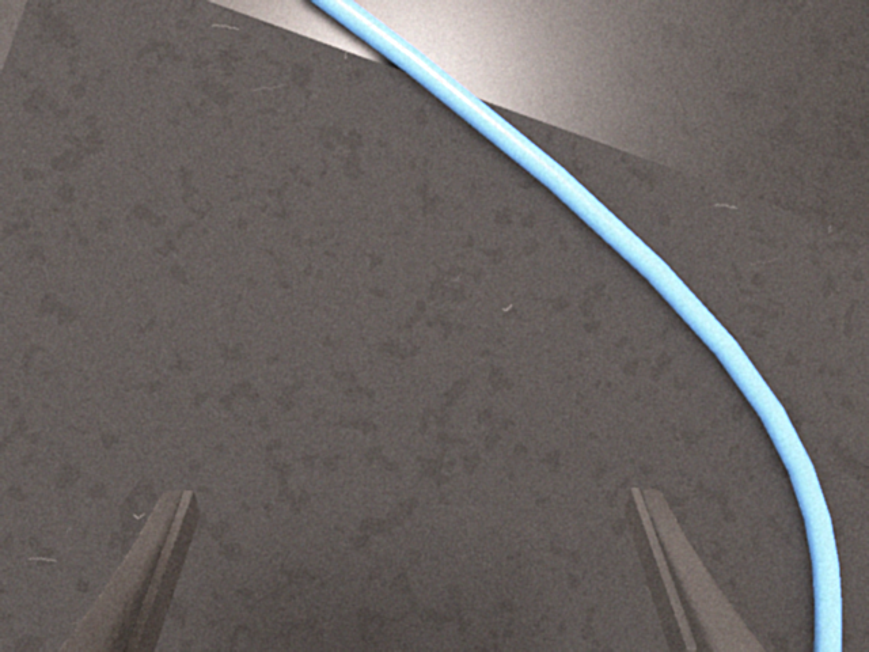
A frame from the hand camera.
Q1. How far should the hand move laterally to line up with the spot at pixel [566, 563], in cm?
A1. 4.2cm right to line up with the spot at pixel [566, 563].

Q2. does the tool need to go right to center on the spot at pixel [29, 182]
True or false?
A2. false

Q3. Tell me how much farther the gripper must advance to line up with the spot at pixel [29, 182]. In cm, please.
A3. 10.6cm.

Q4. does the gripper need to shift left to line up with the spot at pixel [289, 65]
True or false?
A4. true

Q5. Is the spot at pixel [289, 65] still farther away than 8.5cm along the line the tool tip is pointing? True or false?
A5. true

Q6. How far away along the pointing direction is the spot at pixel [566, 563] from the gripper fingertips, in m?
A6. 0.052m along the approach axis.

